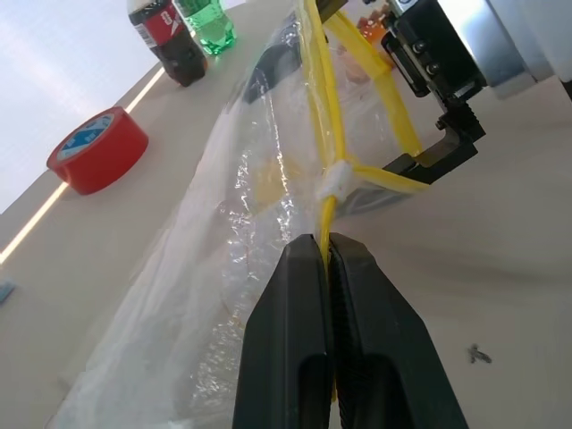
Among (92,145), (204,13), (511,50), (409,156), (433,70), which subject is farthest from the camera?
(204,13)

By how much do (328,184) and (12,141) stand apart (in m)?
0.749

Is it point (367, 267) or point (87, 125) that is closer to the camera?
point (367, 267)

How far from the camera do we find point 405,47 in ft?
0.424

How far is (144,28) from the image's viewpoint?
48.4cm

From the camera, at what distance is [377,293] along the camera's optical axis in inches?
2.72

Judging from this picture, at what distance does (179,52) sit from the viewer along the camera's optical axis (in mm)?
516

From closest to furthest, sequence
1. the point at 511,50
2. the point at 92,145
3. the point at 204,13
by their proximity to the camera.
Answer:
the point at 511,50 < the point at 92,145 < the point at 204,13

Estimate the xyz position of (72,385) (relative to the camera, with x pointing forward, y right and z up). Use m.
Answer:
(0.227, -0.139, -0.111)

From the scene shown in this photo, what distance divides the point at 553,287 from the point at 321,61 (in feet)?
0.411

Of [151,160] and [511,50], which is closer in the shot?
[511,50]

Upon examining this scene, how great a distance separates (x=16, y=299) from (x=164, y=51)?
374 mm

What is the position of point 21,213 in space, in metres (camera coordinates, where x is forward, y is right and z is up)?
(0.506, -0.385, 0.005)

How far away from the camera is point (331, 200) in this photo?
9.1 centimetres

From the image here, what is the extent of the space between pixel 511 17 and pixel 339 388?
102mm

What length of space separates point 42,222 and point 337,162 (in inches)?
19.35

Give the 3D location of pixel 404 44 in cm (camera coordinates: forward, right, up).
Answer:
(12.7, 4.3, 6.3)

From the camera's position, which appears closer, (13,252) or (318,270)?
(318,270)

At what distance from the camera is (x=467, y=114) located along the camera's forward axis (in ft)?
0.465

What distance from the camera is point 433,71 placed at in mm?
127

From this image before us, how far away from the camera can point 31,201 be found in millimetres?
519

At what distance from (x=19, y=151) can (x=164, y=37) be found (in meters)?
0.373

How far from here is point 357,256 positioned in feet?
0.258
